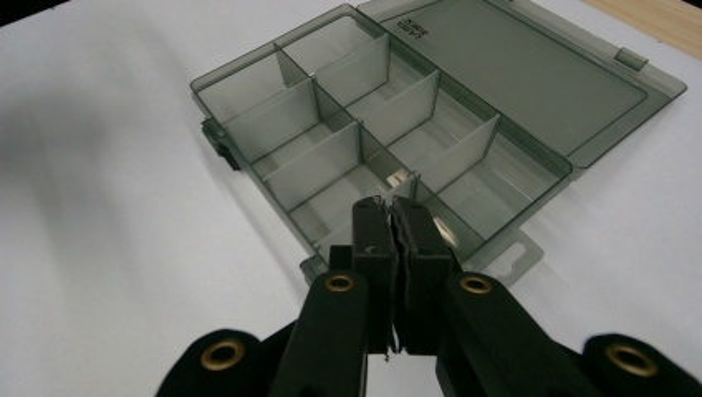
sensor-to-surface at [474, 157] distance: 8.7 in
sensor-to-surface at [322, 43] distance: 10.3 in
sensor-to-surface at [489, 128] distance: 7.8 in
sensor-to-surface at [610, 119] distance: 9.2 in
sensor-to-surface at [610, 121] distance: 9.2 in
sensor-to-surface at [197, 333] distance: 7.6 in
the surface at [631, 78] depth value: 9.8 in
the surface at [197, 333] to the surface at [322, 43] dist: 8.2 in
